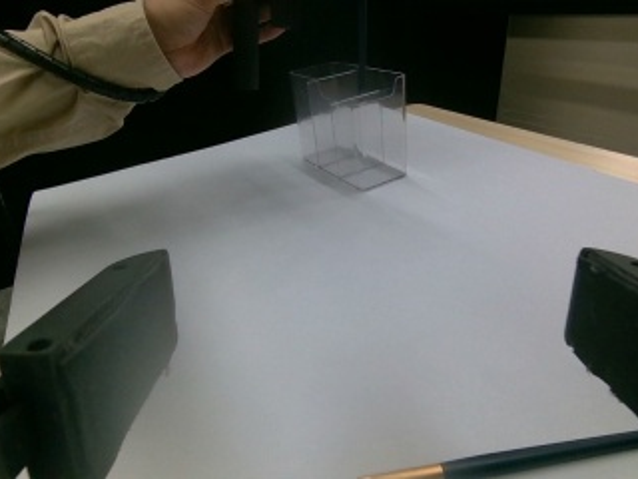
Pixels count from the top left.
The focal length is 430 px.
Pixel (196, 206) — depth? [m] From the viewpoint of this photo, pixel (196, 206) is 0.45 meters away.
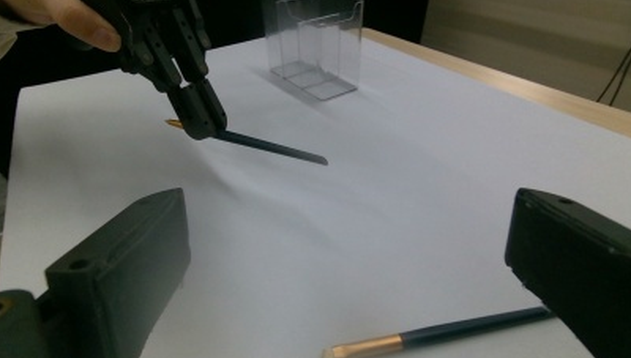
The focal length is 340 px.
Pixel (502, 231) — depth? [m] From the viewpoint of this photo, pixel (502, 231) is 0.24 meters away.
